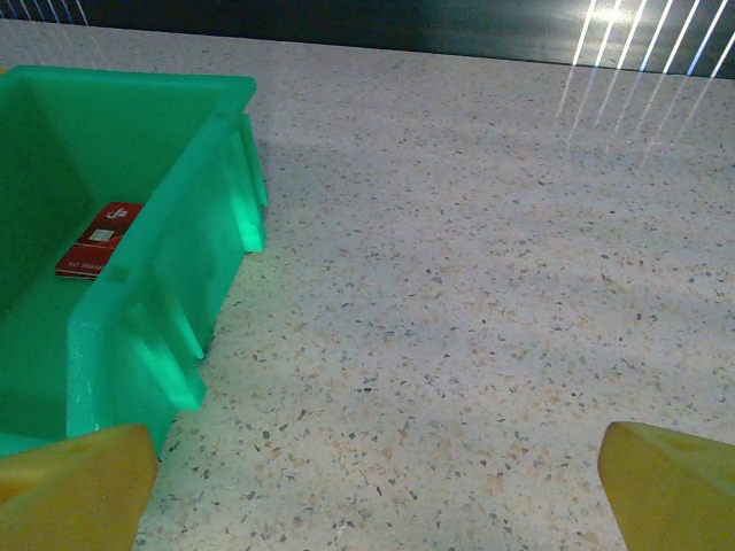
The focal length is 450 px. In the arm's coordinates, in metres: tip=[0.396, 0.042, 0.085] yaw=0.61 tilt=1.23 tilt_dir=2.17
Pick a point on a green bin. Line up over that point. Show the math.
Green bin: at (172, 230)
Going straight down, the gripper lands at: (374, 542)
Gap right in the picture ≈ -0.063 m
Gap up in the picture ≈ 0.070 m
Picture right, in the arm's axes = (cos(yaw), sin(yaw)) = (cos(0.61), sin(0.61)) = (0.820, 0.573)
Picture up, in the arm's axes = (-sin(yaw), cos(yaw)) = (-0.573, 0.820)
Move = gap right * picture right + gap up * picture up = -0.063 * (0.820, 0.573) + 0.070 * (-0.573, 0.820) = (-0.092, 0.021) m
New position = tip + move = (0.396, 0.042) + (-0.092, 0.021) = (0.304, 0.063) m
Distance to move = sqrt((-0.092)^2 + 0.021^2) = 0.094 m
Lined up before the move (within 0.02 m)? 0.094 >= 0.02, so no
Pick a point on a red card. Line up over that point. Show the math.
Red card: at (101, 239)
Going straight down, the gripper lands at: (374, 542)
Gap right in the picture ≈ -0.142 m
Gap up in the picture ≈ 0.139 m
Picture right, in the arm's axes = (cos(yaw), sin(yaw)) = (cos(0.61), sin(0.61)) = (0.820, 0.573)
Picture up, in the arm's axes = (-sin(yaw), cos(yaw)) = (-0.573, 0.820)
Move = gap right * picture right + gap up * picture up = -0.142 * (0.820, 0.573) + 0.139 * (-0.573, 0.820) = (-0.196, 0.033) m
New position = tip + move = (0.396, 0.042) + (-0.196, 0.033) = (0.200, 0.075) m
Distance to move = sqrt((-0.196)^2 + 0.033^2) = 0.199 m
Lined up before the move (within 0.02 m)? 0.199 >= 0.02, so no
